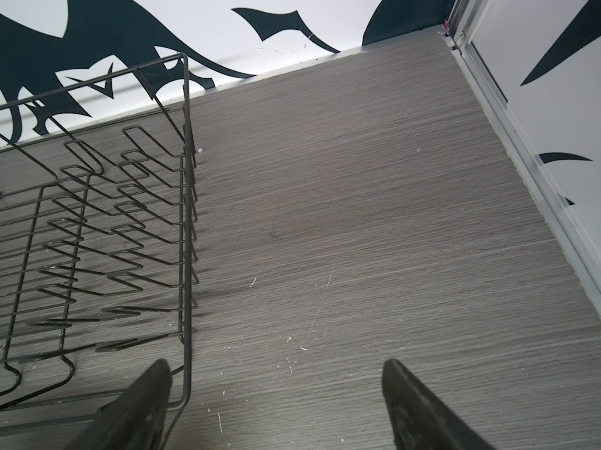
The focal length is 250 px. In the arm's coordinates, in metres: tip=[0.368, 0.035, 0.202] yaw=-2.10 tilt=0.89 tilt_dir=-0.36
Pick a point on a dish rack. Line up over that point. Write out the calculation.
Dish rack: pixel (64, 255)
Going straight down, the gripper lands at: (318, 354)
Gap right in the image ≈ -0.352 m
Gap up in the image ≈ 0.117 m
Image right, in the arm's axes = (cos(yaw), sin(yaw)) = (cos(-2.10), sin(-2.10)) = (-0.505, -0.863)
Image up, in the arm's axes = (-sin(yaw), cos(yaw)) = (0.863, -0.505)
Move = gap right · image right + gap up · image up = -0.352 · (-0.505, -0.863) + 0.117 · (0.863, -0.505) = (0.279, 0.245) m
Goal = tip + move = (0.368, 0.035) + (0.279, 0.245) = (0.647, 0.280) m
Distance to move = √(0.279² + 0.245²) = 0.371 m
Lined up before the move (within 0.02 m)? 0.371 ≥ 0.02, so no
